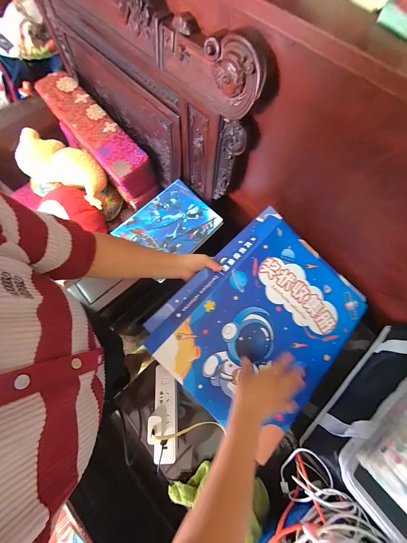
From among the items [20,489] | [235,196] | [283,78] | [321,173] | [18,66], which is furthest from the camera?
[18,66]

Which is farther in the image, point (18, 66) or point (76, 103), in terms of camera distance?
point (18, 66)

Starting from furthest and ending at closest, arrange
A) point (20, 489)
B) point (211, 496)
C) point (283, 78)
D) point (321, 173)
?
point (321, 173) > point (283, 78) > point (211, 496) > point (20, 489)

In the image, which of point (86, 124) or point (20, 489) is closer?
point (20, 489)

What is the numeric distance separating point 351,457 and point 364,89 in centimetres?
56.4

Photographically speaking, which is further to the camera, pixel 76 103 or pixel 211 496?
pixel 76 103

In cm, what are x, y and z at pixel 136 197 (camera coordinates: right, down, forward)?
(-27.0, -29.7, 84.8)

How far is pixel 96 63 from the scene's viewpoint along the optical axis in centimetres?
71.3

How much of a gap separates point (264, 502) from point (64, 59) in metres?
1.607

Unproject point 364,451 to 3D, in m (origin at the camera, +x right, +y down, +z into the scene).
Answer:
(0.248, 0.277, 0.325)

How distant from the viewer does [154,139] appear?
737 millimetres

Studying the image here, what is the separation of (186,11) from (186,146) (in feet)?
0.876

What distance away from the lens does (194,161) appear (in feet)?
2.170

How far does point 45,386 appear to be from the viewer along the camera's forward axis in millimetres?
220

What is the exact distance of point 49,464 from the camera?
7.70 inches

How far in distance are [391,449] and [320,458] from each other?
16.9 centimetres

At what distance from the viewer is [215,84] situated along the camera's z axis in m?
0.424

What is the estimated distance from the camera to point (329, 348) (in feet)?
1.642

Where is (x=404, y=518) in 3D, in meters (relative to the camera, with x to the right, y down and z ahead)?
(0.281, 0.345, 0.296)

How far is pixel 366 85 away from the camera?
30.8 cm

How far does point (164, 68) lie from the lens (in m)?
0.498

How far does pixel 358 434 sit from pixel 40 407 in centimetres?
46.6

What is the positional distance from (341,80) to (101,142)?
2.483 feet
